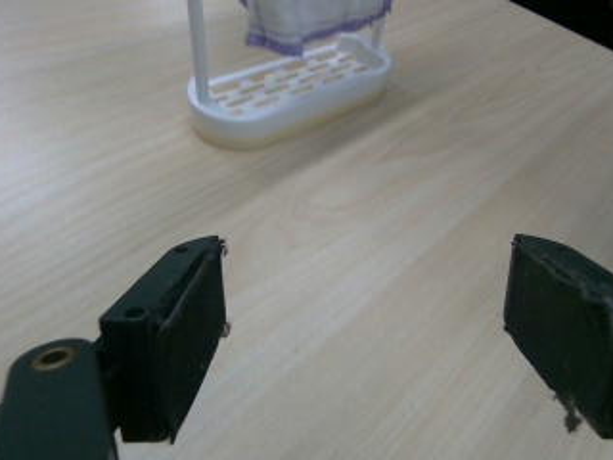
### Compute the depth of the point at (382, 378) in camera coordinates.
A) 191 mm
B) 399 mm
A

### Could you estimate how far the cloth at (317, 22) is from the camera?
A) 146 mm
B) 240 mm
B

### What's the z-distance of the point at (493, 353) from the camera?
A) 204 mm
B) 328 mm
A

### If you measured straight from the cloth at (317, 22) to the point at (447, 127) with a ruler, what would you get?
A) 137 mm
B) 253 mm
A

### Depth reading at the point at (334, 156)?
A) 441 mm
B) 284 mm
B

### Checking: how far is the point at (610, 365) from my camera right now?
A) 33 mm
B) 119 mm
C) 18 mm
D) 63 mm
D

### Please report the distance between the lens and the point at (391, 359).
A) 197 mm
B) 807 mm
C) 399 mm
A

